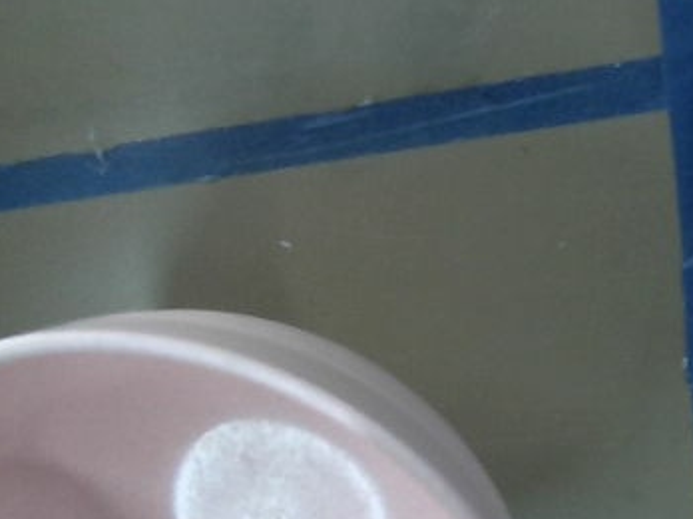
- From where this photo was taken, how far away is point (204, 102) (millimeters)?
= 187
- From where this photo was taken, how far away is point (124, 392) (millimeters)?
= 175
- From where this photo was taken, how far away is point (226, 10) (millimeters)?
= 180
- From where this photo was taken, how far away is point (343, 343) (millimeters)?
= 197
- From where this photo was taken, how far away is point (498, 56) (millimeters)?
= 170
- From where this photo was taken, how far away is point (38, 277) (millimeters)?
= 210
